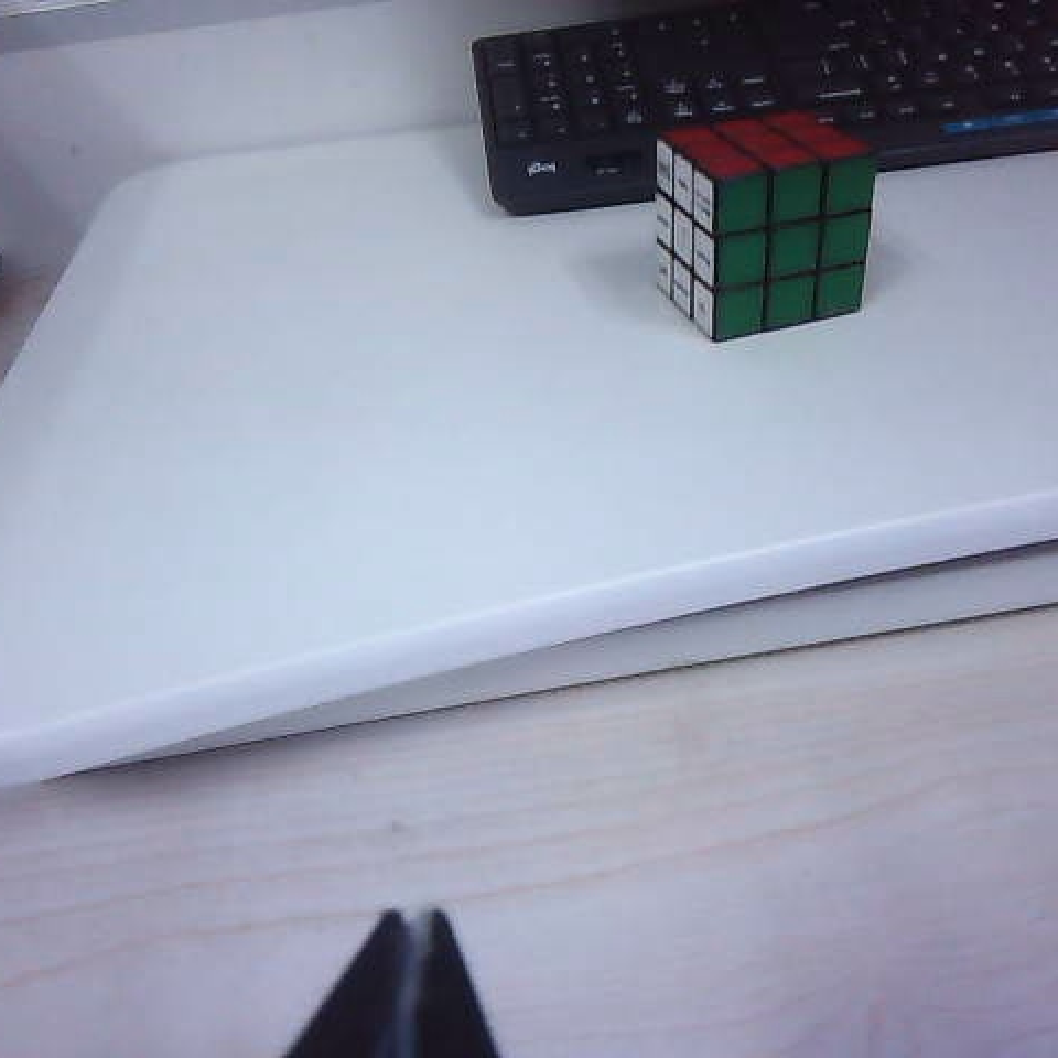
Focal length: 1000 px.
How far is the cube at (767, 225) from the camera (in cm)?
35.4
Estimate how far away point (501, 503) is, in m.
0.294
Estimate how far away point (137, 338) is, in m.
0.407
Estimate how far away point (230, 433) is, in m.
0.341
